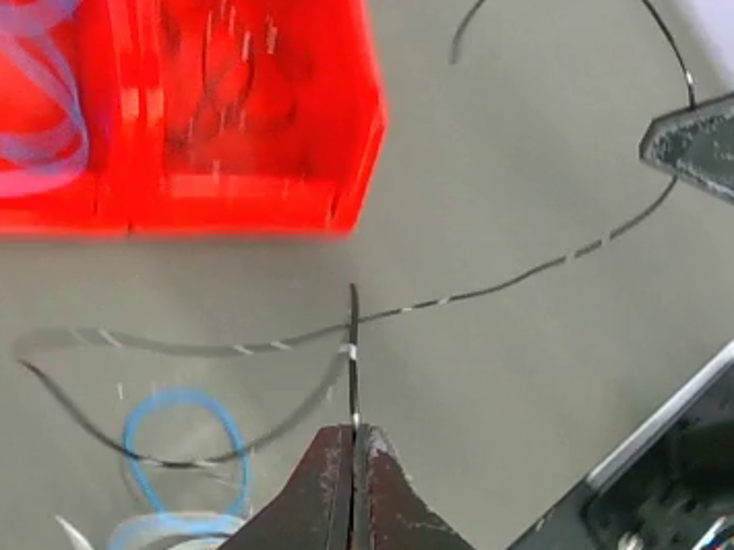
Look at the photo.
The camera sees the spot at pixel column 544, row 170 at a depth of 566 millimetres.
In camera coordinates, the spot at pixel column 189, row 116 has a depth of 448 millimetres.
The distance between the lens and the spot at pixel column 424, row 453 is 458 millimetres.
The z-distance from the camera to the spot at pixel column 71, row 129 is 410 millimetres.
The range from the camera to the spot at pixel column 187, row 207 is 389 millimetres.
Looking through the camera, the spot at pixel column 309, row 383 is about 439 millimetres away.
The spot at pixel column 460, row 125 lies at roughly 543 millimetres from the camera.
